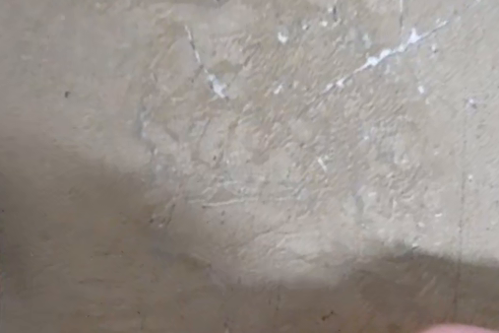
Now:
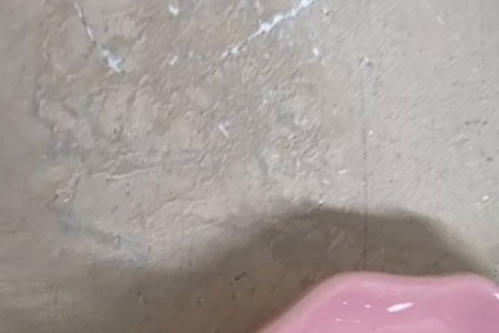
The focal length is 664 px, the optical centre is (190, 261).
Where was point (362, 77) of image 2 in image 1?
[466, 119]
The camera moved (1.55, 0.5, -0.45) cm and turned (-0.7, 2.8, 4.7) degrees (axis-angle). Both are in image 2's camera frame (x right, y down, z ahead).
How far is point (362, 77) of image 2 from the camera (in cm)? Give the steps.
In image 1: (466, 119)
Lens distortion: small, but non-square pixels can throw off triangulation
Depth ≈ 20.4 cm
